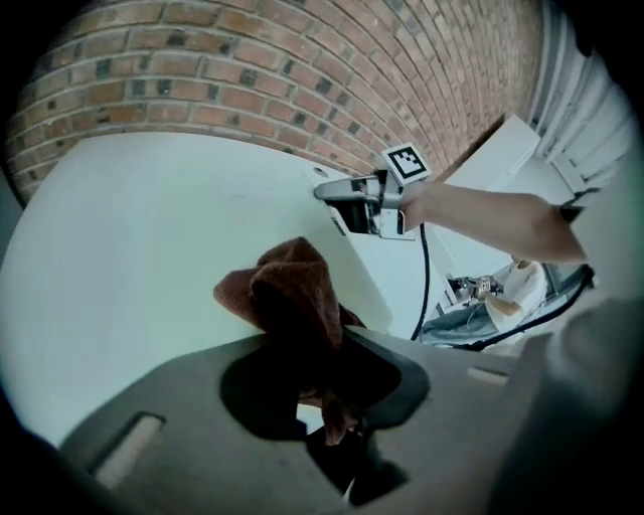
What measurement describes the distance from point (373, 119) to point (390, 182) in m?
0.459

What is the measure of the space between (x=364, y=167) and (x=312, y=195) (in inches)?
21.13

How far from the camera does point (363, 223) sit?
28.4 centimetres

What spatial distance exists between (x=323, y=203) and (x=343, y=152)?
41.8cm

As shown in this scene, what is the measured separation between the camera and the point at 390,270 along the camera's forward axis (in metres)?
0.385

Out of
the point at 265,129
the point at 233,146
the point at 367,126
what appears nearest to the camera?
the point at 233,146

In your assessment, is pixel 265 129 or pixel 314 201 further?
pixel 265 129

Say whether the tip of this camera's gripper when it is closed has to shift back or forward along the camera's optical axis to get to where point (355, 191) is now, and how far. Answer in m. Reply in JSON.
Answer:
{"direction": "forward", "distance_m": 0.114}

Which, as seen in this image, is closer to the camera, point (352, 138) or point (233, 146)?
point (233, 146)

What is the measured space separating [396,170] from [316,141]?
1.262 ft

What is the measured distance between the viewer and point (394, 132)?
504 millimetres

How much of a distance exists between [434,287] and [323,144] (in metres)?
0.682

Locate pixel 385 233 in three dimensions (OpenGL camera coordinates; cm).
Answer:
(10.4, 3.4, -23.3)

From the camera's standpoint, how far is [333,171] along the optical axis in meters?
0.543

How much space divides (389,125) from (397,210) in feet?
1.747

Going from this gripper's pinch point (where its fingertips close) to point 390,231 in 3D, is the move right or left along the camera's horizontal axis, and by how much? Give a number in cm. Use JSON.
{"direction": "right", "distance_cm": 10.4}

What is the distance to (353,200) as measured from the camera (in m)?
0.275

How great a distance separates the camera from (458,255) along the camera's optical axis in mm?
954

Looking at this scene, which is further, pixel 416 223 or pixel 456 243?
pixel 456 243

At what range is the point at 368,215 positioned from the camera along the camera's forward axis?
0.908 ft

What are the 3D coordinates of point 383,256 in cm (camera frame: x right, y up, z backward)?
(17.2, -0.6, -40.1)

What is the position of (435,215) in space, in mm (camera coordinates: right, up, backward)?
(179, 62, -202)

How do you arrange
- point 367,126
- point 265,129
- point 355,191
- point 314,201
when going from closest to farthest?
point 355,191, point 314,201, point 265,129, point 367,126

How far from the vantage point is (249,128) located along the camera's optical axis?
0.327m

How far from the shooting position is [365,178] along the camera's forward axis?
221 millimetres

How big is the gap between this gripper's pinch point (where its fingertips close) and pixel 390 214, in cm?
19.5

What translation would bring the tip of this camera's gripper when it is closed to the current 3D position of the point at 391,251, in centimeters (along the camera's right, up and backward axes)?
(21.0, 6.2, -33.3)
